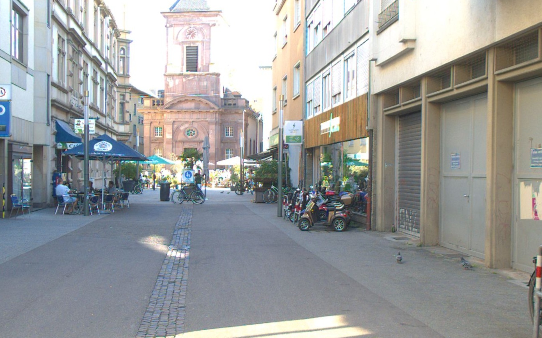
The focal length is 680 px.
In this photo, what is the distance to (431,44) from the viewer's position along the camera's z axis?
14.9 metres

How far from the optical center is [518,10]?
10938mm

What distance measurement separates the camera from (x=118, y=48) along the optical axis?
183ft

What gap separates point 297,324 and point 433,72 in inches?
360

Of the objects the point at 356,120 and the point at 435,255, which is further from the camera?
the point at 356,120

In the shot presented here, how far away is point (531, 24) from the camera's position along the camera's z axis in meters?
10.5

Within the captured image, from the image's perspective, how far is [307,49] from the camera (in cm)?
3117

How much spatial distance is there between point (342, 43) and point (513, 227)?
504 inches

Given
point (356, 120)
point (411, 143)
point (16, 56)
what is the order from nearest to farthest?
1. point (411, 143)
2. point (356, 120)
3. point (16, 56)

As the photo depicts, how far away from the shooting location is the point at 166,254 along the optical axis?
14321 millimetres

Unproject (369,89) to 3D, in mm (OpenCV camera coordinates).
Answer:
(2830, -2183, 19875)

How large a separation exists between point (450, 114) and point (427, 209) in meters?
2.07

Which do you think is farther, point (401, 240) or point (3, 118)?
point (3, 118)

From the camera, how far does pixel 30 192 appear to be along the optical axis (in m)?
25.9

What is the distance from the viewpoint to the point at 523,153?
38.7ft

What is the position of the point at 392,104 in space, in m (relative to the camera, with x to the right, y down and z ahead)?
(3.32, -1.69, 18.97)

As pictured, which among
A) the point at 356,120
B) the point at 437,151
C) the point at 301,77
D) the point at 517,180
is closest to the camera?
the point at 517,180

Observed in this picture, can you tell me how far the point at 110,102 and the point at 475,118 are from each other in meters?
40.8

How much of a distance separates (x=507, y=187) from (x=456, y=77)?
2.82m

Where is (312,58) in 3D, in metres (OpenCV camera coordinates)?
(1.78, -4.60, 29.90)

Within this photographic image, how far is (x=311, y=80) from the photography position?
3009 cm

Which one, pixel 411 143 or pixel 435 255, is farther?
pixel 411 143

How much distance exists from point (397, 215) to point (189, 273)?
8.91 meters
